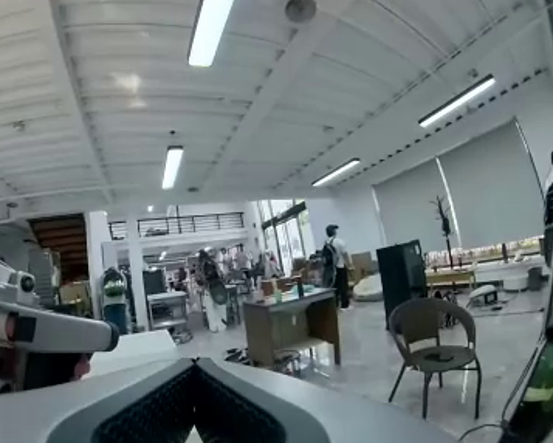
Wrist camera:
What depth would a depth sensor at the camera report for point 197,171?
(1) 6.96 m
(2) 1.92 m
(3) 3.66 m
3
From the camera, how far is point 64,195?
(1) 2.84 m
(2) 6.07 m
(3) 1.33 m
1
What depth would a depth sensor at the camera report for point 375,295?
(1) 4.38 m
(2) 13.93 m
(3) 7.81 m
1
